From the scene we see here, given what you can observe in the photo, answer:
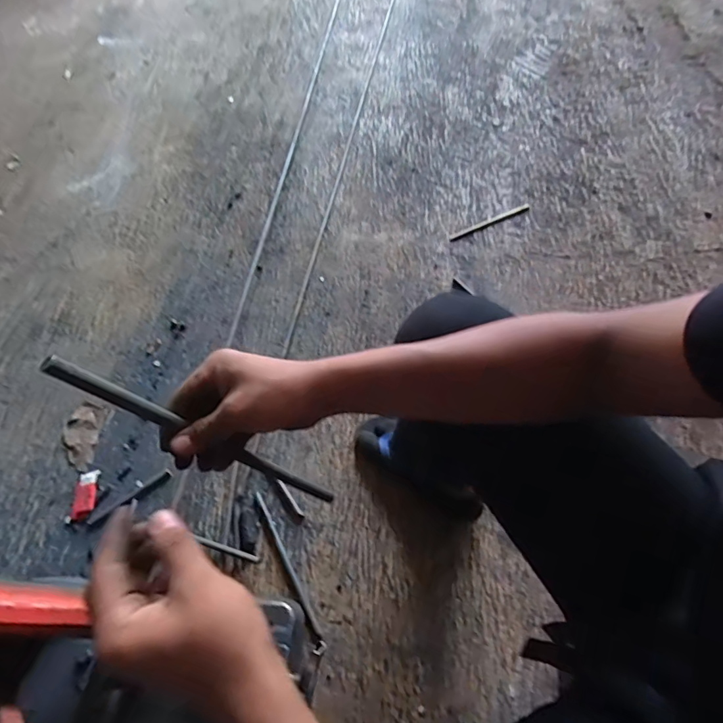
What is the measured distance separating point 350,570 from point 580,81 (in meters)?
1.54

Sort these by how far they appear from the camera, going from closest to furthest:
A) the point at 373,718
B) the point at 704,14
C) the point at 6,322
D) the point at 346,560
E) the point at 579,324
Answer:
the point at 579,324 < the point at 373,718 < the point at 346,560 < the point at 6,322 < the point at 704,14

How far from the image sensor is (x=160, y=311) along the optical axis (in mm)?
1058

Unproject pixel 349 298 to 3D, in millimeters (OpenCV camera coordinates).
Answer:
(-28, -144, 1044)

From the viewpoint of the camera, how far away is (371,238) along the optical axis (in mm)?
1125

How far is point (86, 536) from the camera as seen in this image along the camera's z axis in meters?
0.82

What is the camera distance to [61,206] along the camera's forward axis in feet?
4.21

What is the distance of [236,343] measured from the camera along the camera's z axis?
3.331 ft

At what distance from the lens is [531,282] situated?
1.03m

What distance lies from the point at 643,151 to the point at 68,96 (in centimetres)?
183.9

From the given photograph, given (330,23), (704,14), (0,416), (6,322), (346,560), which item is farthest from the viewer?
(330,23)

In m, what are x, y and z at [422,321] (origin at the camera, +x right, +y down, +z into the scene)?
(0.062, -0.041, 0.466)

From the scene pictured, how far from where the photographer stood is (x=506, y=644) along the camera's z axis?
702 mm

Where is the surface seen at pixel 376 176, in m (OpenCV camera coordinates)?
(0.040, -0.503, 1.241)

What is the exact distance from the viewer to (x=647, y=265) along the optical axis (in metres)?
1.05

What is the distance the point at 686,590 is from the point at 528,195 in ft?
3.32

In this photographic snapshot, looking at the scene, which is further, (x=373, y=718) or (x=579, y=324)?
(x=373, y=718)

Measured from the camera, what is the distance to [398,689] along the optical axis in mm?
680

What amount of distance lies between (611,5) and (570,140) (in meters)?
0.80

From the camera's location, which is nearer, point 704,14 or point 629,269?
point 629,269

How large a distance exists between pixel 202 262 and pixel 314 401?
90.6cm

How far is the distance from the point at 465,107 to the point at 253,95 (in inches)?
26.85

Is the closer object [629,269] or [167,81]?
[629,269]
